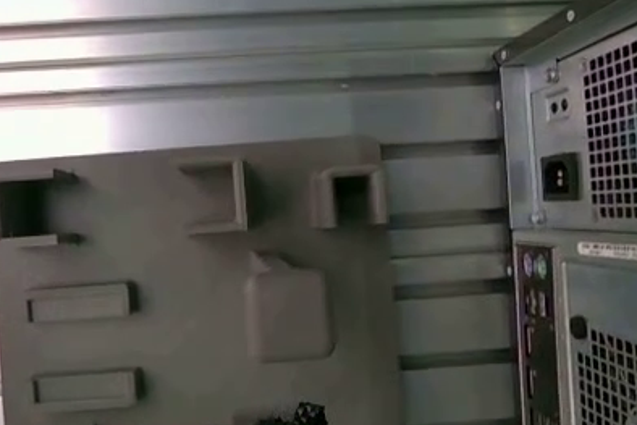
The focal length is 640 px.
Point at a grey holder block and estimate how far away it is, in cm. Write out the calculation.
Pixel: (350, 194)
Edges: (312, 199), (385, 194)
Size in pixels = sqrt((385 - 312)^2 + (199 - 194)^2) = 73 px
True size: about 3.7 cm
Depth = focal length * true size / size in pixels = 640 * 3.7 / 73 = 32.4 cm
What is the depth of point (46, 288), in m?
0.340
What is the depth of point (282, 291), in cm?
21.3
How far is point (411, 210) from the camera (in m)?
0.361
